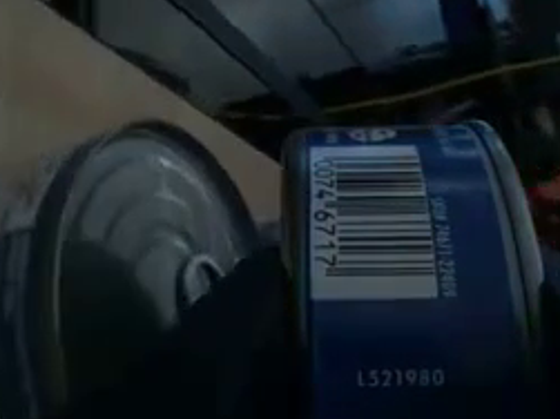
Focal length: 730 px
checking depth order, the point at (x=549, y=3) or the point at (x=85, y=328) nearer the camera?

the point at (x=85, y=328)

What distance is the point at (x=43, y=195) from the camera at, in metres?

0.134 metres

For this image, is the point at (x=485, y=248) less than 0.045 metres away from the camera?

no

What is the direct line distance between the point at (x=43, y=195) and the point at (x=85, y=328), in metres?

0.025 metres

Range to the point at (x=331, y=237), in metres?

0.092 metres

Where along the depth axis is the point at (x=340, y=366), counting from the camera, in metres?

0.084 metres

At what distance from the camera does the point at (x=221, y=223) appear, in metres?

0.178 metres

